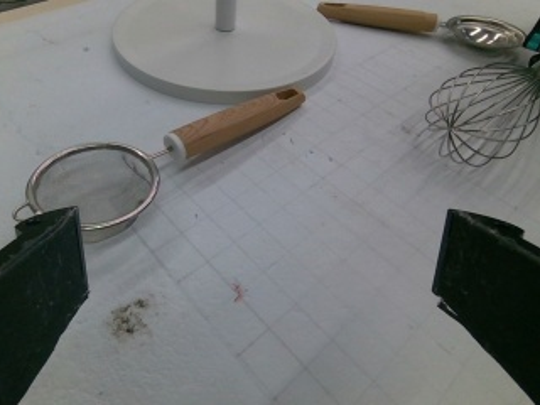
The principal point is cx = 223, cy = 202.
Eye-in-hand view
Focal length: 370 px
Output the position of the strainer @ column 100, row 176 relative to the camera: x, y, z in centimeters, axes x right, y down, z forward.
(-7.8, -1.6, 23.4)
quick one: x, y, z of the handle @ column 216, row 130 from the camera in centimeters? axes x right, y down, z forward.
(-0.4, -4.6, 23.6)
